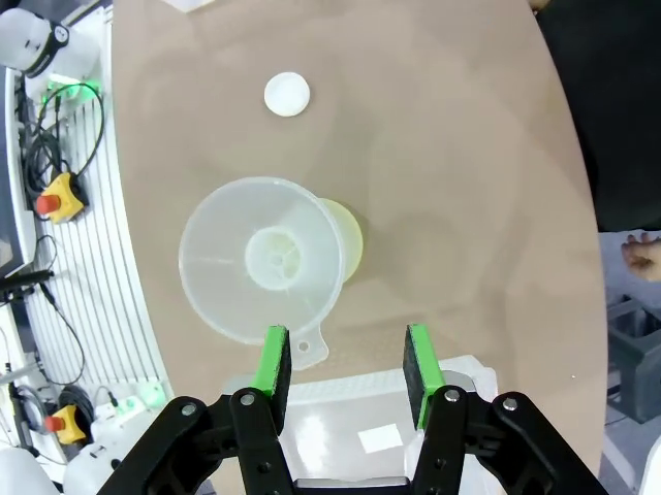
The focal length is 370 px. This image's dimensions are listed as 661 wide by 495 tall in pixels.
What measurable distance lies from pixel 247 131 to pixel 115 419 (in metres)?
0.582

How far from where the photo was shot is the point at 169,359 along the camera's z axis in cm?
47.6

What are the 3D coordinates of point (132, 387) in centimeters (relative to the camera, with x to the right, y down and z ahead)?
(-40.2, 26.9, 64.1)

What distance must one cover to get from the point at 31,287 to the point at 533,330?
38.67 inches

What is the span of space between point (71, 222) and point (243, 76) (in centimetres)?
51.5

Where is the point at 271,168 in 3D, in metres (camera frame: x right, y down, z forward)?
(-0.074, -0.100, 0.431)

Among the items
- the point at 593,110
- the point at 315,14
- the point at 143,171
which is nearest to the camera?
the point at 593,110

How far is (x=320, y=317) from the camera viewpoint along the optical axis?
0.699 feet

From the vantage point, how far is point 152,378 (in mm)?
639

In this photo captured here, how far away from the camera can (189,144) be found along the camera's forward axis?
0.444m

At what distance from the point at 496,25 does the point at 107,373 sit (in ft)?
2.985

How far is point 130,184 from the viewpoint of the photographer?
463 millimetres

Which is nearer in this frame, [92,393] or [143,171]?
[143,171]

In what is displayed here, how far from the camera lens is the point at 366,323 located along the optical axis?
429 millimetres

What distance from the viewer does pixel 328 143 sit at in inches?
16.45

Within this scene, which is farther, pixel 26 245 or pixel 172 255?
pixel 26 245

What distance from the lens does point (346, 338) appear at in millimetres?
434

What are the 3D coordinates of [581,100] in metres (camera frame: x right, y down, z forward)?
(0.291, -0.179, 0.344)

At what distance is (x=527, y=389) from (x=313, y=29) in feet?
1.718

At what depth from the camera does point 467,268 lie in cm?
40.6

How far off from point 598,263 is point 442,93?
0.919 ft

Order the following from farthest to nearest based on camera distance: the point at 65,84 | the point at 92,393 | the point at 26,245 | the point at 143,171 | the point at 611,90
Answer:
the point at 92,393 → the point at 26,245 → the point at 65,84 → the point at 143,171 → the point at 611,90

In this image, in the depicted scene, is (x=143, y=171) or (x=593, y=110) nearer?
(x=593, y=110)
